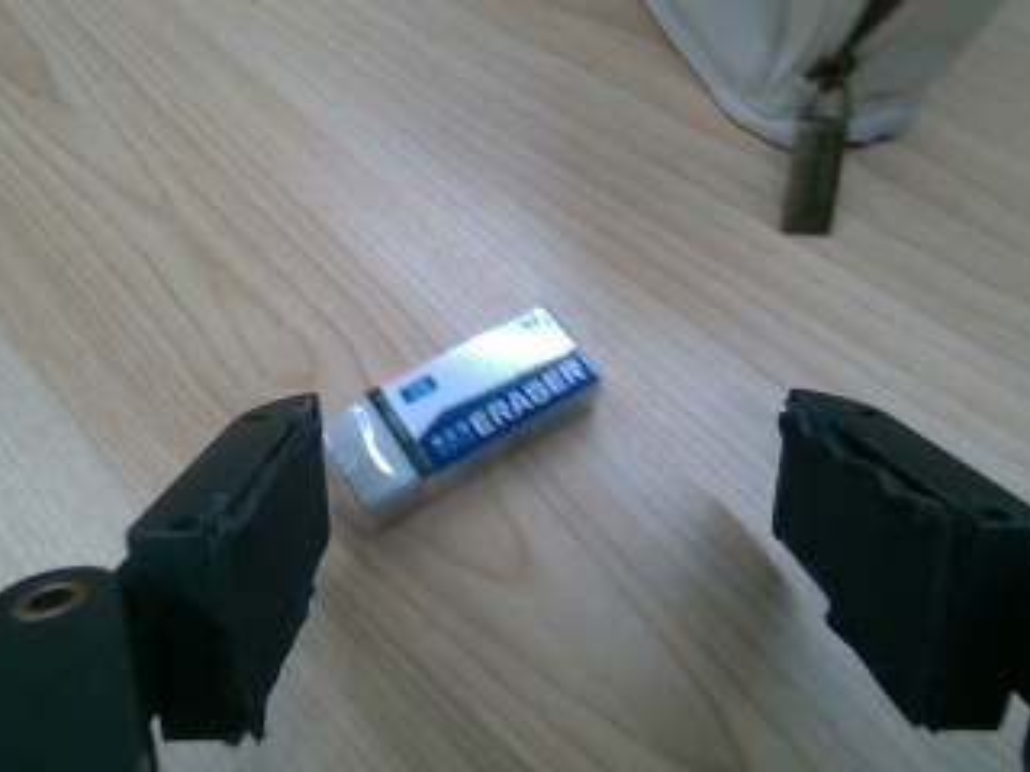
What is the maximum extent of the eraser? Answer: The physical length of the eraser comes to roughly 4 centimetres.
